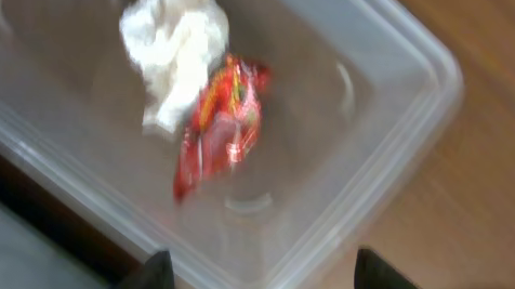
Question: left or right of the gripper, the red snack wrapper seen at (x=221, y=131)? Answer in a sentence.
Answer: Relative to the gripper, the red snack wrapper seen at (x=221, y=131) is on the left.

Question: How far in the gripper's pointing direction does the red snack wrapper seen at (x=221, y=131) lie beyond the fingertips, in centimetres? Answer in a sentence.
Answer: Depth-wise, along the approach, the red snack wrapper seen at (x=221, y=131) lies in front of the fingers by 14.9 centimeters.

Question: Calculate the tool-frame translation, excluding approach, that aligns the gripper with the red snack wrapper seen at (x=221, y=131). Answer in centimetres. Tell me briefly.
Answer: Shift 3.1 centimeters to the left and 2.7 centimeters down.

